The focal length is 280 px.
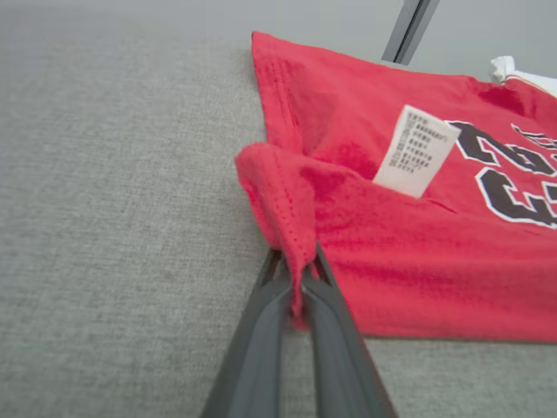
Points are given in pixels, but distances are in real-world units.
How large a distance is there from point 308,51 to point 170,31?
12.9 centimetres

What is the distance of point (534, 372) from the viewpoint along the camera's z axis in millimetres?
103

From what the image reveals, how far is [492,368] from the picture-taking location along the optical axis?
10.2 cm

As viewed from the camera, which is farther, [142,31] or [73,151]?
[142,31]

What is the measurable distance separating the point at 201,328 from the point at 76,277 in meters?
0.048

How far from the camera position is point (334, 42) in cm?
60.9

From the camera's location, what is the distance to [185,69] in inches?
8.31

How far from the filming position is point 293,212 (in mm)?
95

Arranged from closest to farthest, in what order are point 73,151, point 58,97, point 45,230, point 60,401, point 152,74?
1. point 60,401
2. point 45,230
3. point 73,151
4. point 58,97
5. point 152,74

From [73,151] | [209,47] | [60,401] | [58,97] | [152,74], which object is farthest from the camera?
[209,47]

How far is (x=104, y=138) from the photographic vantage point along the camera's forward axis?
0.492 ft

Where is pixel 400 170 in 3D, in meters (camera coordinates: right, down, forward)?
(0.051, -0.016, 0.116)

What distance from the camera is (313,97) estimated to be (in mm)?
176

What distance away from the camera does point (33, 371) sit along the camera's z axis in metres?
0.083

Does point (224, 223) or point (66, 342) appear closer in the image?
point (66, 342)

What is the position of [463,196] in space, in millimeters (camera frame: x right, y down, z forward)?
(107, -7, 154)

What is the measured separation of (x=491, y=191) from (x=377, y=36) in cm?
57.4

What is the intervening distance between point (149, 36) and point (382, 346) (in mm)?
289

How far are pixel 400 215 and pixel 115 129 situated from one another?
150mm

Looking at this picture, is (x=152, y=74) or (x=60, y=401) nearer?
(x=60, y=401)

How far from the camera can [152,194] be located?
5.13 inches

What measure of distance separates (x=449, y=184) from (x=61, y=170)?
20.0 cm

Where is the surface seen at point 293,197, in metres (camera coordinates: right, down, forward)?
(0.006, -0.004, 0.098)
